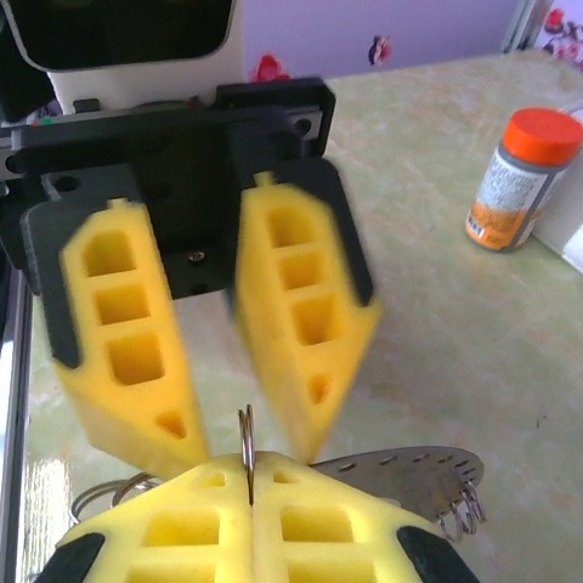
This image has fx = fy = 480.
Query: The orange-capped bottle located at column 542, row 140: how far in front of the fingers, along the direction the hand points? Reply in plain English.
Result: 27.8 cm ahead.
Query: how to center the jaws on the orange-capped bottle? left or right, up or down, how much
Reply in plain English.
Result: Roughly 21.2 cm right and 3.1 cm up.
